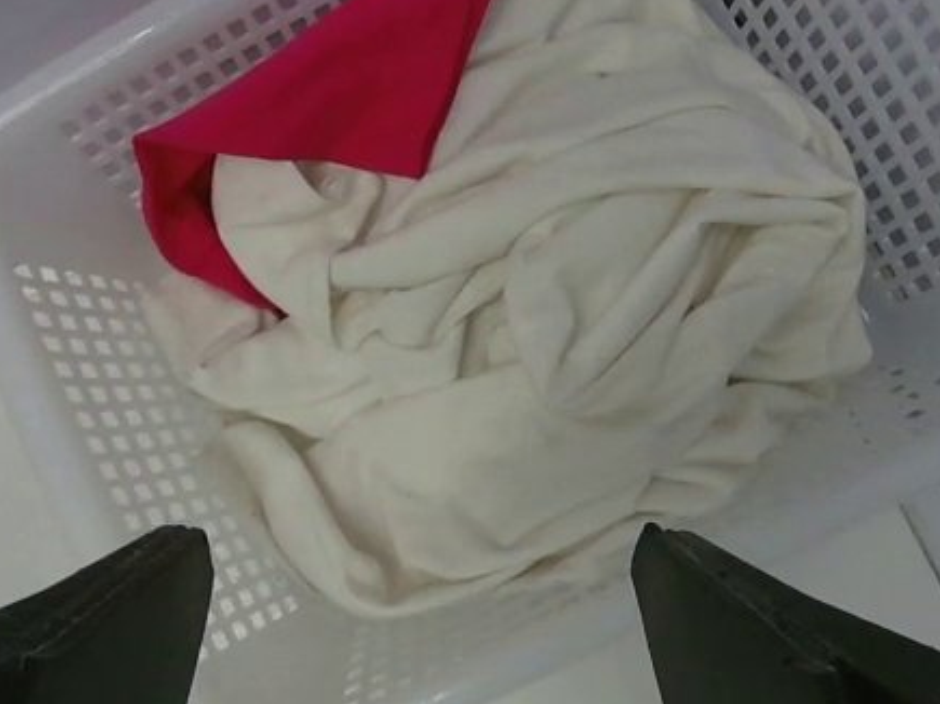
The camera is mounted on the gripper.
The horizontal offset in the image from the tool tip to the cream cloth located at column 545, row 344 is 1.7 inches to the right.
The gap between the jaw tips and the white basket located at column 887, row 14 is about 10.9 inches.
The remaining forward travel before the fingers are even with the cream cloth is 4.8 inches.
